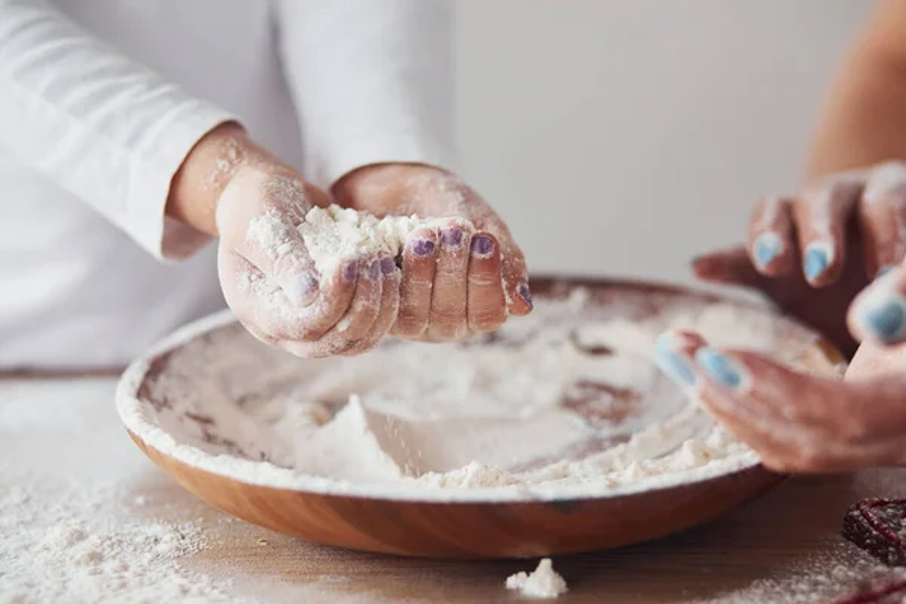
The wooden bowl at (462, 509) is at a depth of 79.7 cm.
